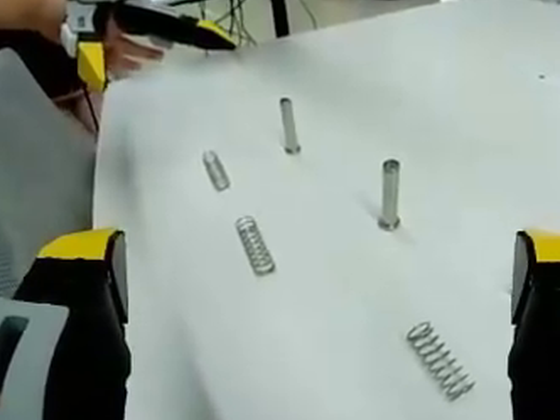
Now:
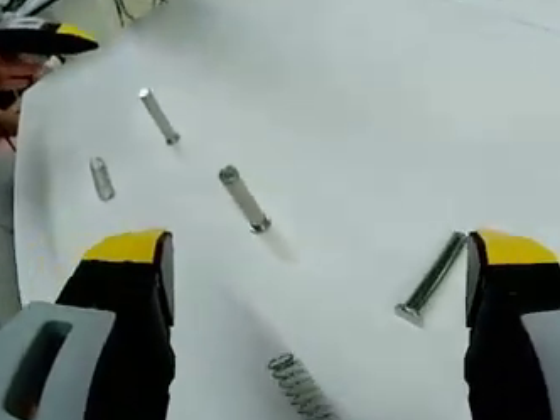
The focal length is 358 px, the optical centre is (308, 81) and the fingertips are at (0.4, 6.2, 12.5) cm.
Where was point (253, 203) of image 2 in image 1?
[394, 201]
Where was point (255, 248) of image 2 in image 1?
[384, 241]
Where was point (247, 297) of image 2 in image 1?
[379, 279]
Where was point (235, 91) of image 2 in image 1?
[352, 120]
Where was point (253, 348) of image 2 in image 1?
[388, 321]
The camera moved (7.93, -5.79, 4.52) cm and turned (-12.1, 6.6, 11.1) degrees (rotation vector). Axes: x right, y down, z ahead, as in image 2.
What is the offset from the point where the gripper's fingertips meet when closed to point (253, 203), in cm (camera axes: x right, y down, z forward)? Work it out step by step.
In image 1: (394, 201)
Lens distortion: too large to triangulate
Depth ~ 21.0 cm
Right of the camera ~ -3.3 cm
Down from the camera ~ 7.5 cm
Offset = (right, down, depth) - fingertips = (-3.3, 7.5, 21.0) - (0.4, 6.2, 12.5) = (-3.7, 1.3, 8.5) cm
Is that point where the fingertips would close? no
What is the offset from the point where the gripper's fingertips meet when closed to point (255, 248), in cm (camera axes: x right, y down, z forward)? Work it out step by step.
In image 1: (384, 241)
Lens distortion: large, but it mostly cancels out here
Corrected for the turn = (384, 241) rotated by (12.1, -6.6, -11.1) degrees = (358, 143)
Disparity in y = 143 - 248 = -105 px
Pixels from centre = 143 - 81 = 62 px
Depth = (focal length * move down - pixels from centre * move ahead) / disparity = (358 * (-5.79) - 62 * 4.52) / (-105) = (-2072.82 - 280.24) / (-105) = -2353.06 / (-105) = 22.4 cm
Right of the camera ~ -3.6 cm
Down from the camera ~ 11.5 cm
Offset = (right, down, depth) - fingertips = (-3.6, 11.5, 22.4) - (0.4, 6.2, 12.5) = (-4.0, 5.3, 9.9) cm
Is that point where the fingertips would close? no
